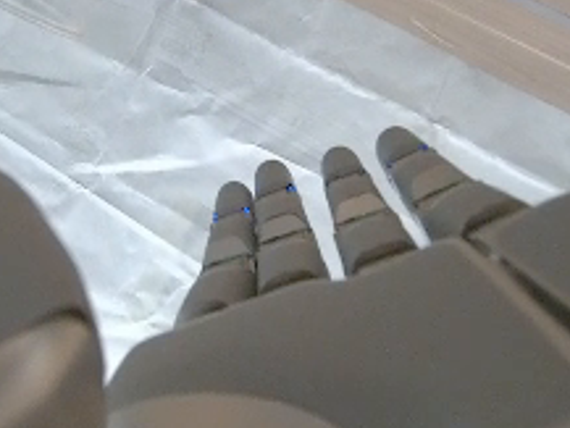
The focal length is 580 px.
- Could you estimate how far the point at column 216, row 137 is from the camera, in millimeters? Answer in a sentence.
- The camera is separated from the point at column 216, row 137 by 655 mm.
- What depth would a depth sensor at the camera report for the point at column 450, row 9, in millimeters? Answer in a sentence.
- Relative to the camera, the point at column 450, row 9 sits at a depth of 454 mm.
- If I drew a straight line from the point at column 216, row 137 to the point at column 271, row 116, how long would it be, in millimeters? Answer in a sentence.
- The direct distance between the point at column 216, row 137 and the point at column 271, row 116 works out to 66 mm.
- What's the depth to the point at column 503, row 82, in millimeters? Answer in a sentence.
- From the viewpoint of this photo, the point at column 503, row 82 is 614 mm away.
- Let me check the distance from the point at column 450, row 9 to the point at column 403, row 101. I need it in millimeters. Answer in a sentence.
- The real-world distance between the point at column 450, row 9 and the point at column 403, row 101 is approximately 177 mm.
